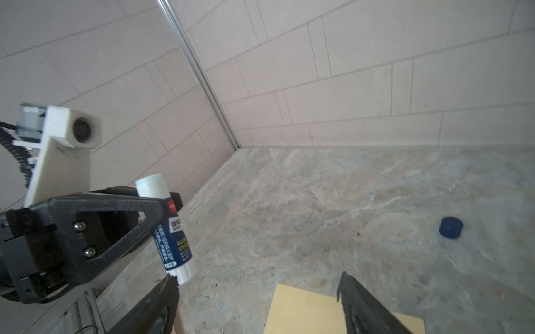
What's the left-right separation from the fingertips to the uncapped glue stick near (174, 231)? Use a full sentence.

The lateral move that lines the hand up with the uncapped glue stick near (174, 231) is 2.9 in to the left.

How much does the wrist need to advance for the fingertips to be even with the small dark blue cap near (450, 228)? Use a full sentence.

The gripper's remaining advance to be level with the small dark blue cap near (450, 228) is 6.7 in.

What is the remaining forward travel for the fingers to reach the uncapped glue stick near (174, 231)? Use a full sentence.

Only counting the approach direction, the uncapped glue stick near (174, 231) is forward of the fingertip plane by 2.7 in.

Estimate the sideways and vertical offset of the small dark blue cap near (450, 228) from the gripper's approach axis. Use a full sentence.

It's 12.3 in to the right and 4.4 in down in the gripper's frame.

